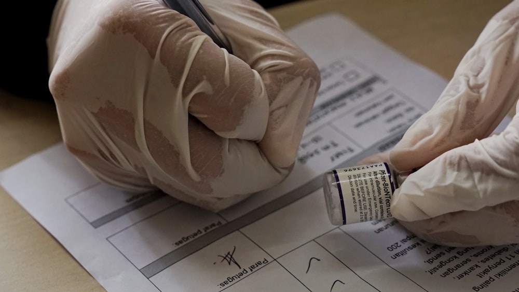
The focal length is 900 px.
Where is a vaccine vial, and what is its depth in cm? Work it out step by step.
Location: (360, 193)
Edges: (326, 204), (398, 181)
Size in the image = sqrt((398 - 326)**2 + (204 - 181)**2) = 76 px
Real size ~ 2.4 cm
Depth = focal length * real size / size in the image = 900 * 2.4 / 76 = 28.4 cm
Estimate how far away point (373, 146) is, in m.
0.335
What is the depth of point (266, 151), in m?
0.295
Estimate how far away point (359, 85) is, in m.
0.367
